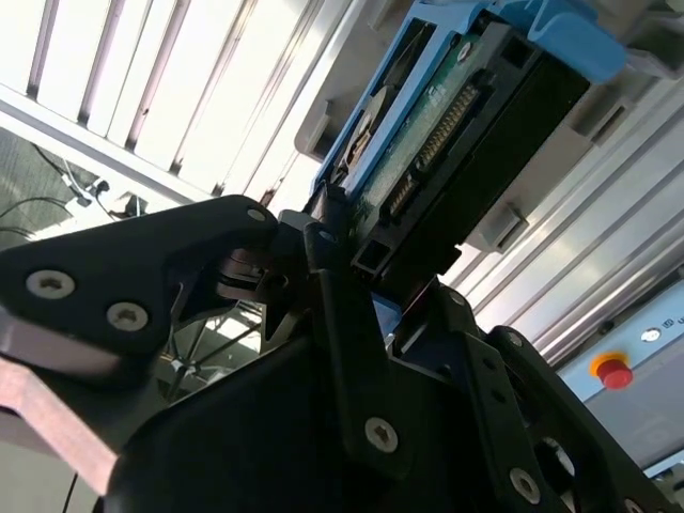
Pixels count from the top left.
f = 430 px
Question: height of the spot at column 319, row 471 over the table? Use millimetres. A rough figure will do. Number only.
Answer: 310

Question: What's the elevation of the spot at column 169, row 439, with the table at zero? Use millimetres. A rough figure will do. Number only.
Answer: 311

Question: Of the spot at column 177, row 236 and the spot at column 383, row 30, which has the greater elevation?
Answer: spot at column 177, row 236

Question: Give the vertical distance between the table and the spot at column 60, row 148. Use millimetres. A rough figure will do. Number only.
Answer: 0

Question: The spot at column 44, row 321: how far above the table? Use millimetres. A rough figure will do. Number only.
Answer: 301

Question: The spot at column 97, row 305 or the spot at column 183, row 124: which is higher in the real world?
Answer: spot at column 97, row 305

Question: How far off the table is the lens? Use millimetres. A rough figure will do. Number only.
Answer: 346

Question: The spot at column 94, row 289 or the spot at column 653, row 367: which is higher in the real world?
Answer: spot at column 94, row 289

